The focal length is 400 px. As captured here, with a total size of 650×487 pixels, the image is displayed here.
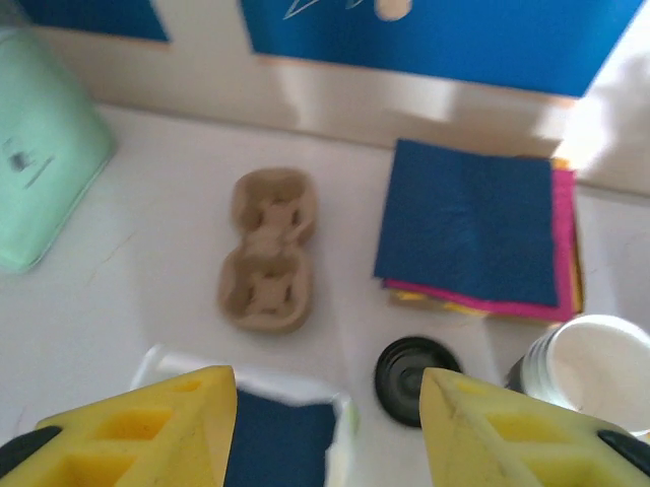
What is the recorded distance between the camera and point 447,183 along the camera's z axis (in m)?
0.493

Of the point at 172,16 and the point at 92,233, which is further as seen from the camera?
the point at 92,233

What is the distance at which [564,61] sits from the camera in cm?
42.6

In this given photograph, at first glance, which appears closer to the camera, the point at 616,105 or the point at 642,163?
the point at 616,105

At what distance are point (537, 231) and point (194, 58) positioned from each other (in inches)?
20.53

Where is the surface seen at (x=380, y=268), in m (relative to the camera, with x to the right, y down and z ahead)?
(0.064, 0.028, 0.445)

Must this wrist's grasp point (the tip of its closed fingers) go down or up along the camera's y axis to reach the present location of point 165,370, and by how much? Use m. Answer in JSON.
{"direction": "down", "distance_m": 0.042}

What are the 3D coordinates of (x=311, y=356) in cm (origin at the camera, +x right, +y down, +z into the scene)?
(-1.4, 13.6, 48.1)

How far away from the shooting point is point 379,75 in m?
0.514

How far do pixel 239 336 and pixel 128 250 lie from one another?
0.216m

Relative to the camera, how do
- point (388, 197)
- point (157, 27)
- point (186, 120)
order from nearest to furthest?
point (388, 197)
point (157, 27)
point (186, 120)

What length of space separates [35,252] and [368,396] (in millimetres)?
500

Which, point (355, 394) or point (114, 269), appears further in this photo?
point (114, 269)

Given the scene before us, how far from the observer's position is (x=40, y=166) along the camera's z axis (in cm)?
53.1

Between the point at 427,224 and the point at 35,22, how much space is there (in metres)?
0.671

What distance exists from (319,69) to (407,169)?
0.600 feet

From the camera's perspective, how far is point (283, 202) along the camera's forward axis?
1.796 ft

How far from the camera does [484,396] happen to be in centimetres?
7.6

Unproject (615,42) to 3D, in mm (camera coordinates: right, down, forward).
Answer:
(292, -201, 394)

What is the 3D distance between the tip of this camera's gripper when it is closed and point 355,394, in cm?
39.1

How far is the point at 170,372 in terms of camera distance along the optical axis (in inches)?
9.24

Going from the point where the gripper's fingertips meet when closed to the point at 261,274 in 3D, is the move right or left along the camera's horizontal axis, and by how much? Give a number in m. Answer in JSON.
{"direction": "left", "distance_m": 0.078}

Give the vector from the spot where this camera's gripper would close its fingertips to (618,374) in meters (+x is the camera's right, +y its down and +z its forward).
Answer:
(0.224, 0.067, 0.208)

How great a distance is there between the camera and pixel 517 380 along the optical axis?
379 millimetres

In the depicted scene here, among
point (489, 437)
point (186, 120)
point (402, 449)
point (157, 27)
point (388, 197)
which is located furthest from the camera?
point (186, 120)

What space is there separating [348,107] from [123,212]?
1.222 ft

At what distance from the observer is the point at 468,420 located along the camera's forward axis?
0.067 metres
